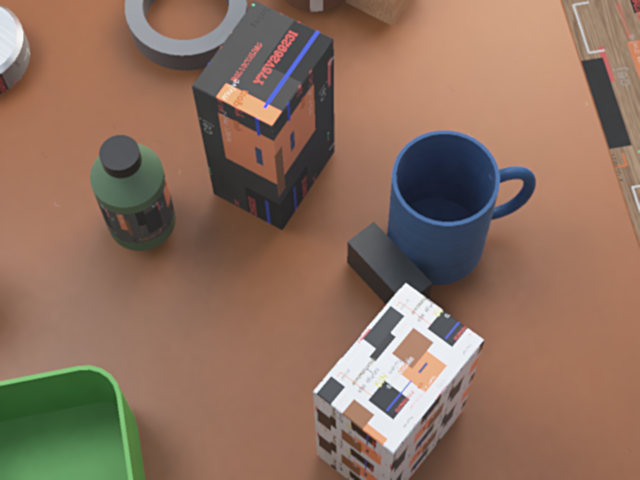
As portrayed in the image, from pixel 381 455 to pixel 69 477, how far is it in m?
0.264

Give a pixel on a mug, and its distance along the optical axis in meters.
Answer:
[448, 193], 1.010 meters

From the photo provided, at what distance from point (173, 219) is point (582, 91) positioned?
0.368 m

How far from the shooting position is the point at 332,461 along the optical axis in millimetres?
916

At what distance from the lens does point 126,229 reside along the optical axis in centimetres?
97.3

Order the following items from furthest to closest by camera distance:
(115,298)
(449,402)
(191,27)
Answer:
(191,27) > (115,298) > (449,402)

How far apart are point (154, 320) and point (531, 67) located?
15.49 inches

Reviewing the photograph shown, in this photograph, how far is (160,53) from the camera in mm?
1064

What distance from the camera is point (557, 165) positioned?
1037 millimetres

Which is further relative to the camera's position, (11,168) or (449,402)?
(11,168)

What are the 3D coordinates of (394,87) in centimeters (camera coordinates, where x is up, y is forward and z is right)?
(13.2, 107.2, 6.5)

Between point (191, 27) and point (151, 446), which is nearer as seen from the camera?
point (151, 446)

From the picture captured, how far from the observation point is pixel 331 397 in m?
0.792

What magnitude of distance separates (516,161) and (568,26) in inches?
5.75

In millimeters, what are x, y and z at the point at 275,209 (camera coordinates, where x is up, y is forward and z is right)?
(24, 985, -35)

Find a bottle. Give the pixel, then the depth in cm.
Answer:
(132,194), 93.2 cm

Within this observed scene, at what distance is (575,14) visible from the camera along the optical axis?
2.235 m

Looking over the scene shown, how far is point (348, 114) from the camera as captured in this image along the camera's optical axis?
3.481ft

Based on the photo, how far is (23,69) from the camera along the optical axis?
107.3 centimetres
